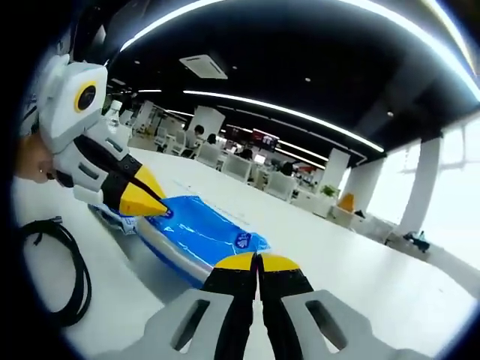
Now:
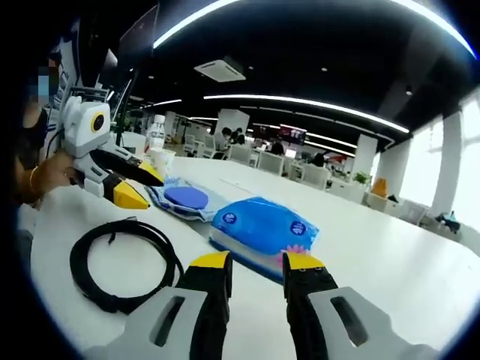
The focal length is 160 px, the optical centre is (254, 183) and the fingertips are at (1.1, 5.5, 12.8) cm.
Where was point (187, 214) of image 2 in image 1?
[112, 221]
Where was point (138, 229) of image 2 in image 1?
[58, 233]
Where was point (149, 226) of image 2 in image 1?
[66, 230]
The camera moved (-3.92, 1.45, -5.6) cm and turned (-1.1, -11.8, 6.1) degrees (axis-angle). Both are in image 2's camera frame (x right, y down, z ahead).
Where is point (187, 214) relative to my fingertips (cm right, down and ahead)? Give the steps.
Same point in image 1: (112, 221)
Lens distortion: too large to triangulate
Depth by eye ≈ 23.7 cm
Right of the camera ≈ -10.6 cm
Down from the camera ≈ 4.9 cm
From the fingertips = (right, down, depth) − fingertips = (-10.6, 4.9, 23.7) − (1.1, 5.5, 12.8) = (-11.7, -0.6, 10.9) cm
Between the fingers? no
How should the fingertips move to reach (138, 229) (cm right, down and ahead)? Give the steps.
Same point in image 1: (58, 233)
Lens distortion: too large to triangulate
Depth by eye ≈ 15.6 cm
Right of the camera ≈ -14.7 cm
Down from the camera ≈ 5.9 cm
From the fingertips = (right, down, depth) − fingertips = (-14.7, 5.9, 15.6) − (1.1, 5.5, 12.8) = (-15.8, 0.4, 2.8) cm
Between the fingers? no
